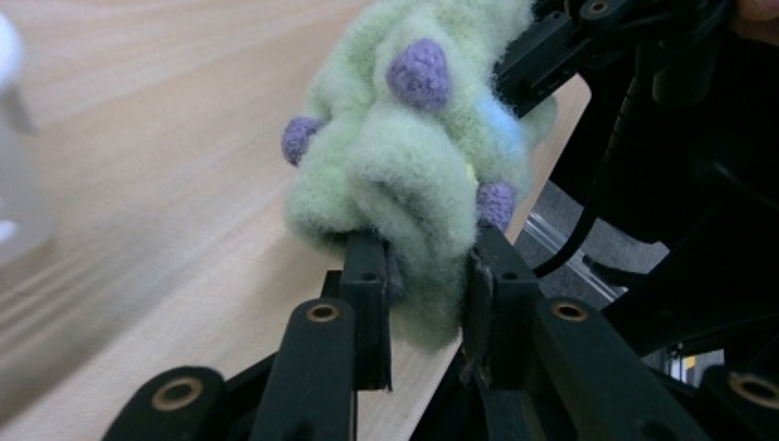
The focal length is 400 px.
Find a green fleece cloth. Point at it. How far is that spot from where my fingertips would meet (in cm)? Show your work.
Where the fingertips would meet: at (423, 247), depth ≈ 11.4 cm
Green fleece cloth: at (406, 144), depth ≈ 7.9 cm
Ahead = object depth − fingertip depth = 7.9 − 11.4 = -3.5 cm
Right of the fingertips ≈ -0.6 cm
Down from the fingertips ≈ -2.3 cm
Distance = √(ahead² + right² + down²) = √((-3.5)² + (-0.6)² + (-2.3)²) = 4.2 cm
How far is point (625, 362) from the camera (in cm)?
5.6
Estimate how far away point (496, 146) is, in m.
0.091
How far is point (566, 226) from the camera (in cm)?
144.2
